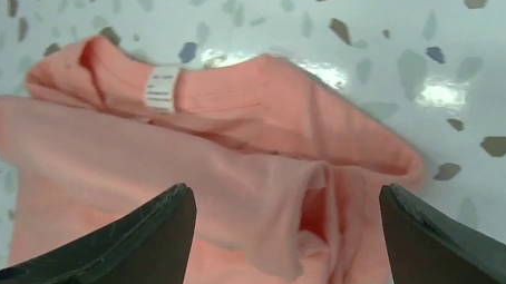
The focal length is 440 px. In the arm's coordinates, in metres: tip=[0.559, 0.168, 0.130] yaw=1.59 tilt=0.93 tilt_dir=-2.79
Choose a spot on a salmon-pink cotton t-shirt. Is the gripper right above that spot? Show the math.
Salmon-pink cotton t-shirt: at (284, 166)
Spot straight below the gripper: (355, 172)
Offset right in the picture ≈ -0.028 m
Offset up in the picture ≈ 0.005 m
Picture right, in the arm's axes = (cos(yaw), sin(yaw)) = (cos(1.59), sin(1.59)) = (-0.019, 1.000)
Picture up, in the arm's axes = (-sin(yaw), cos(yaw)) = (-1.000, -0.019)
Move = offset right · picture right + offset up · picture up = -0.028 · (-0.019, 1.000) + 0.005 · (-1.000, -0.019) = (-0.004, -0.028) m
Target = tip + move = (0.559, 0.168) + (-0.004, -0.028) = (0.555, 0.140) m
Length of the move = √((-0.004)² + (-0.028)²) = 0.028 m
Lined up (within 0.02 m)? 0.028 ≥ 0.02, so no
